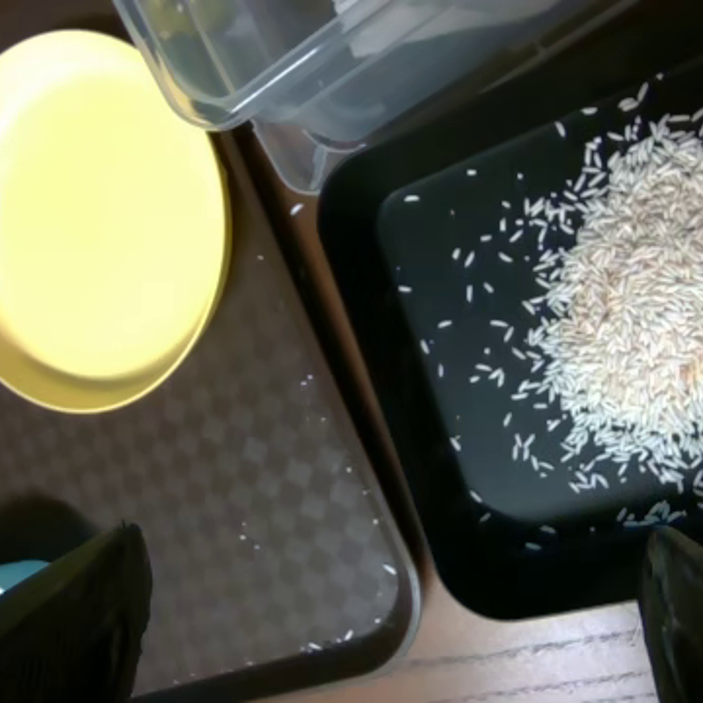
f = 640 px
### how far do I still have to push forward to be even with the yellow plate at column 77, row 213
~254 millimeters.

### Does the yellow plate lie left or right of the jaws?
Left.

